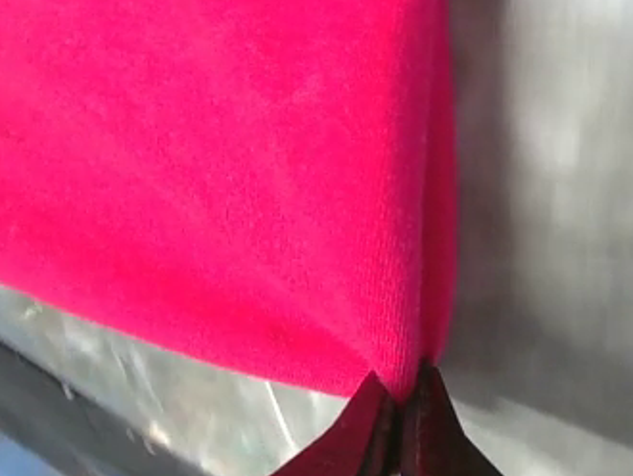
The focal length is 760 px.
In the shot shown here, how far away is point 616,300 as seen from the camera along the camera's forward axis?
11.0 centimetres

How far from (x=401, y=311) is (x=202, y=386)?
0.430 ft

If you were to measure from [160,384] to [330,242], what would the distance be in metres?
0.16

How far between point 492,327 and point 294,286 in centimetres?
3.9

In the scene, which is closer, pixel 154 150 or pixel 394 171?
pixel 394 171

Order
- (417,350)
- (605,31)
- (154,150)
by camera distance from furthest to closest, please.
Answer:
(154,150)
(417,350)
(605,31)

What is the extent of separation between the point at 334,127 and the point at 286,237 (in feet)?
0.10

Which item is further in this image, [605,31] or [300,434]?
[300,434]

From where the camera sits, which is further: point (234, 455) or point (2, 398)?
point (2, 398)

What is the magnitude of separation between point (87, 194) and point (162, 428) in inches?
5.84

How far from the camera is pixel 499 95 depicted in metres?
0.10

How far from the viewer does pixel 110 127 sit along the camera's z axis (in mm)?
158

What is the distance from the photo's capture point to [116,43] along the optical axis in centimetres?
14.2

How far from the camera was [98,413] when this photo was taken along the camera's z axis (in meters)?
0.34

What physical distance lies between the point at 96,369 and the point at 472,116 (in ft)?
0.77

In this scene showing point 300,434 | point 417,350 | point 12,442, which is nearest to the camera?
point 417,350

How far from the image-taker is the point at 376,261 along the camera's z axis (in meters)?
0.13

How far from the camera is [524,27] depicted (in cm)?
9.4

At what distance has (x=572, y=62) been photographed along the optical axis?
93 millimetres

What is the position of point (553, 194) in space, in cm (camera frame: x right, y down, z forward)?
(3.4, -0.6, 10.7)

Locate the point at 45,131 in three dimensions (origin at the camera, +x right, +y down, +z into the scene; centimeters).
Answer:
(-5.8, -2.3, 17.6)

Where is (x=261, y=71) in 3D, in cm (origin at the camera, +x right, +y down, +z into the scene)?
(-0.8, -2.6, 12.1)

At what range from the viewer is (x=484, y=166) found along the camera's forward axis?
0.11 m
